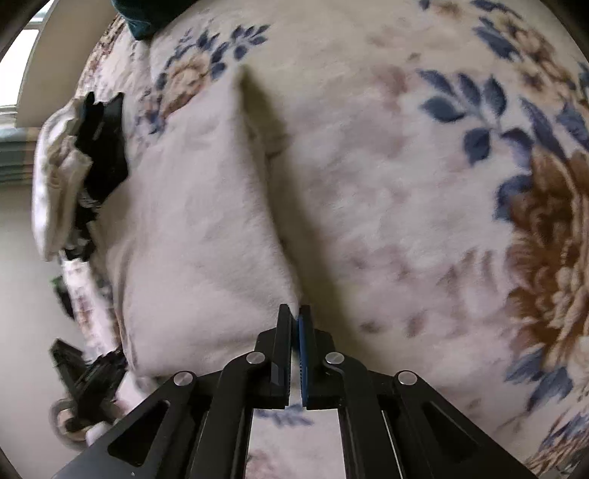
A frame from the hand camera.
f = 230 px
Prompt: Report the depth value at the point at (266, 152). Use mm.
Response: Looks like 169 millimetres.

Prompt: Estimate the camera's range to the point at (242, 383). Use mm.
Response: The point at (242, 383) sits about 61 millimetres away.

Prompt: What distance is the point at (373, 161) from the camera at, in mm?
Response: About 137 millimetres from the camera.

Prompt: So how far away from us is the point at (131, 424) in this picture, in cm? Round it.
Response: Somewhere near 4 centimetres.

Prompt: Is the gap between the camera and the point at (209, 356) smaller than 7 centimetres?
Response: No.

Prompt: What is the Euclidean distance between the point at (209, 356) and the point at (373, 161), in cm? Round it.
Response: Around 19 centimetres.

